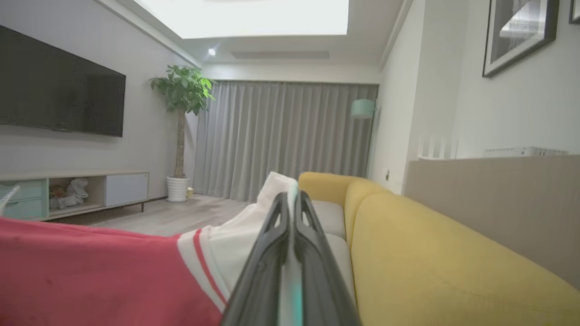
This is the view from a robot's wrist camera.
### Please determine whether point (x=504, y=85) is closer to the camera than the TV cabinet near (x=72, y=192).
Yes.

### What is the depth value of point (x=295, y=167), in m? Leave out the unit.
3.771

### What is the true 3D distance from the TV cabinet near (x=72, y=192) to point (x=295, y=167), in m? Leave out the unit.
2.791

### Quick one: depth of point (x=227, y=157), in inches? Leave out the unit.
158.2

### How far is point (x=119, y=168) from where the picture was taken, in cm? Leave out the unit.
268.3

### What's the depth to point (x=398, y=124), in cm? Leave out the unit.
190.6

